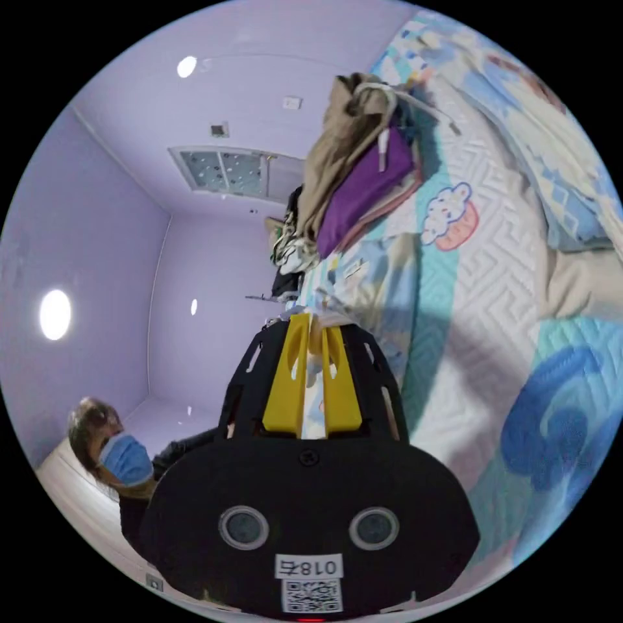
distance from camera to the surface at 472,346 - 105 millimeters.
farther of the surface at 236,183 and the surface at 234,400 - The surface at 236,183.
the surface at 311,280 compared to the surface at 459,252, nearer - The surface at 459,252.
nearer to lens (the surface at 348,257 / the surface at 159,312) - The surface at 348,257.
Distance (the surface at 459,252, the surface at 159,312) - 3376 millimeters.
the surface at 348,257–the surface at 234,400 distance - 362 millimeters.
